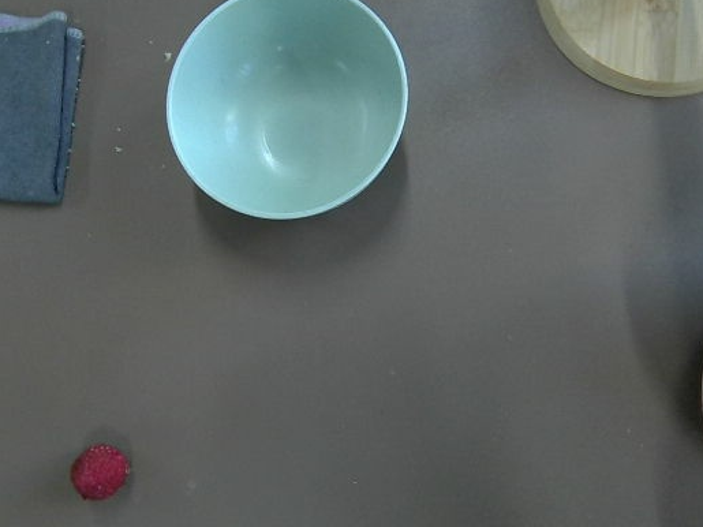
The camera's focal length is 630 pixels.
[request] Please determine how far apart the spot at pixel (601,393) and the spot at pixel (392,26) are. Report lengths in m. Format: JSON
[reply] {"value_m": 0.257}
[request] What depth does the camera see the spot at pixel (589,159) at in m? Format: JSON
[reply] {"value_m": 0.372}
[request] Compute the norm of the vector from the spot at pixel (589,159) to the spot at pixel (71,421). Report lengths in m. Format: JSON
[reply] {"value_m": 0.358}
[request] What depth does the camera see the spot at pixel (19,526) at in m? Format: JSON
[reply] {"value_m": 0.402}
[request] How far into the scene is the spot at pixel (120,284), counting from the camera in m? Format: JSON
[reply] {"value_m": 0.408}
[request] Is the spot at pixel (601,393) out past 0.1m from the camera? Format: JSON
[reply] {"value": true}
[request] Taking depth into account, what's the distance between the spot at pixel (269,287) and the spot at pixel (120,284) in m? Format: JSON
[reply] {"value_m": 0.098}
